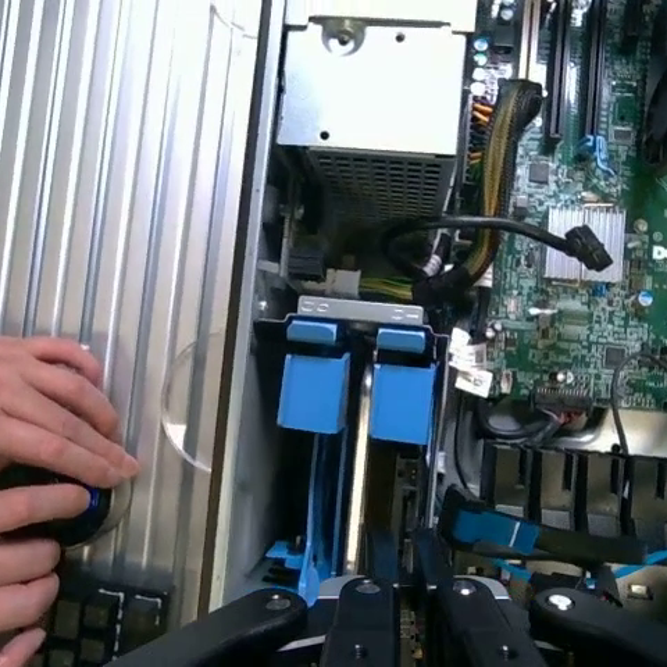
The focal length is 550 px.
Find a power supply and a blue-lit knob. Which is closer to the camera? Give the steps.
Power supply: at (371, 103), depth ≈ 19.0 cm
Blue-lit knob: at (86, 520), depth ≈ 33.1 cm
Depths: 19.0 < 33.1
Closer to the camera: power supply
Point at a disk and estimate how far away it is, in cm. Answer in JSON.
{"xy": [402, 402], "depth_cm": 19.3}
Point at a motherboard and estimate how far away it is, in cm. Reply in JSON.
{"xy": [644, 299], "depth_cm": 31.7}
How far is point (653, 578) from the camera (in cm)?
23.7
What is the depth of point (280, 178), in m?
0.206
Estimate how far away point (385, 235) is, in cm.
27.5
